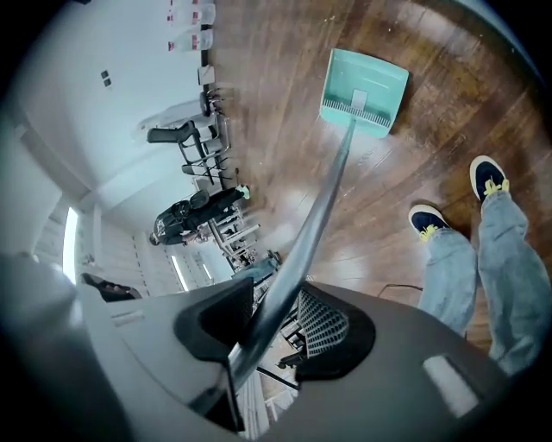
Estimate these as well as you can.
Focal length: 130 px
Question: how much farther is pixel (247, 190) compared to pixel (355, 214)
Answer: By about 121.1 cm.

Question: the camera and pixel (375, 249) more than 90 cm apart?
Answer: No.

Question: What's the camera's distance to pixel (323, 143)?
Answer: 51.4 cm or so.

